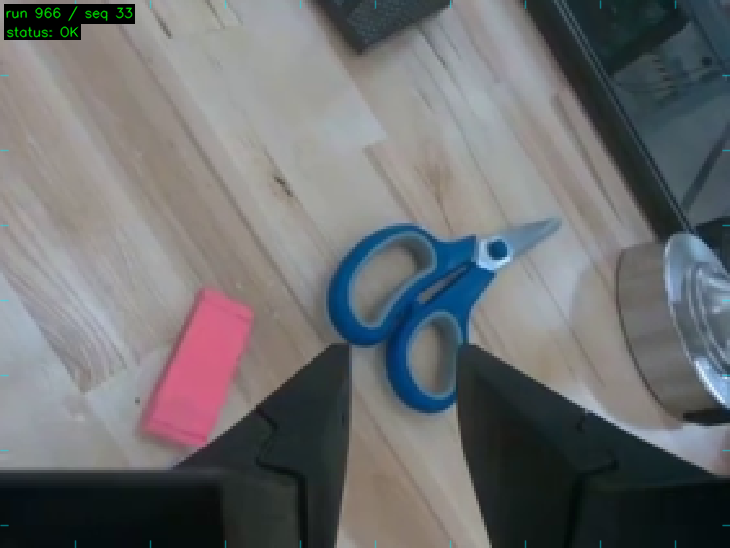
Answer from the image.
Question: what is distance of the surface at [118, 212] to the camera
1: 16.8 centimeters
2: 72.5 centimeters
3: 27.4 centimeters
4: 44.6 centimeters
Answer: 1: 16.8 centimeters

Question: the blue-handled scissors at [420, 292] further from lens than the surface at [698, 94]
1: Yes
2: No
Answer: 2: No

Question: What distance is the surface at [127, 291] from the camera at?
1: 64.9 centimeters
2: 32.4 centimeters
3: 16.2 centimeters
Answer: 3: 16.2 centimeters

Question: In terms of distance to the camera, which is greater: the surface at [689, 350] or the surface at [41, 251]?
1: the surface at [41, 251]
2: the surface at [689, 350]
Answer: 2: the surface at [689, 350]

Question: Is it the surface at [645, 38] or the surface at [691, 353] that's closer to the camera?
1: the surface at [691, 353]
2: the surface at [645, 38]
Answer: 1: the surface at [691, 353]

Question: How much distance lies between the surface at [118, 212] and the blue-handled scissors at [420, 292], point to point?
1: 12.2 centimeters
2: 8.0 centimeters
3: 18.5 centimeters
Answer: 1: 12.2 centimeters

